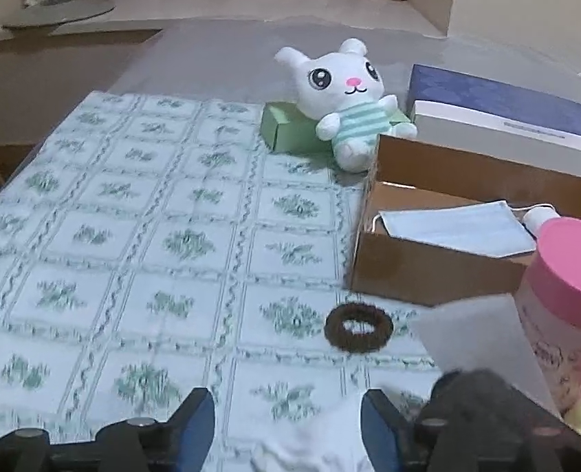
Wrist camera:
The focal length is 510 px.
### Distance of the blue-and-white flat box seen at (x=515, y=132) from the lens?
25.5 inches.

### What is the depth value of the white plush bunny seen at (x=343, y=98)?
23.6 inches.

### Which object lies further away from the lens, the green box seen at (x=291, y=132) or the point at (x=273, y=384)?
The green box seen at (x=291, y=132).

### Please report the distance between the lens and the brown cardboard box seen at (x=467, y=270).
16.0 inches.

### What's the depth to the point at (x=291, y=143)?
25.8 inches.

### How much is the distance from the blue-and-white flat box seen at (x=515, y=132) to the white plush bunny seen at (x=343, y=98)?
9.8 inches.

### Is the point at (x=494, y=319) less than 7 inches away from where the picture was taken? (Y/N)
N.

